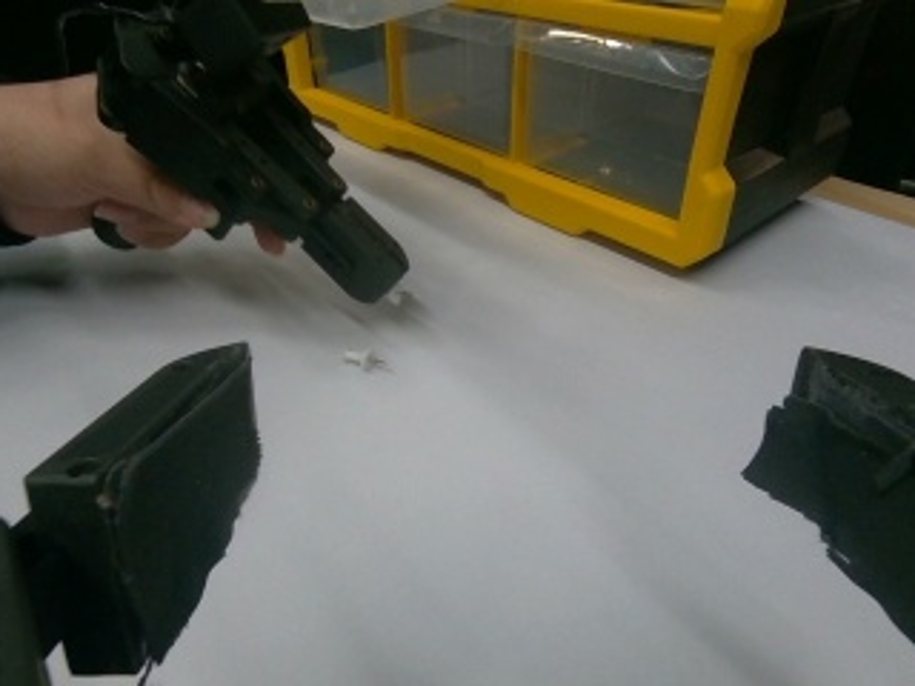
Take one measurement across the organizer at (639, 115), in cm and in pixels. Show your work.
Real size ~ 34.2 cm
Edges: (341, 132), (844, 132)
Apparent size = 844 - 341 = 503 px
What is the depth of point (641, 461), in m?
0.219
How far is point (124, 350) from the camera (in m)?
0.285
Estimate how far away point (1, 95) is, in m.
0.262
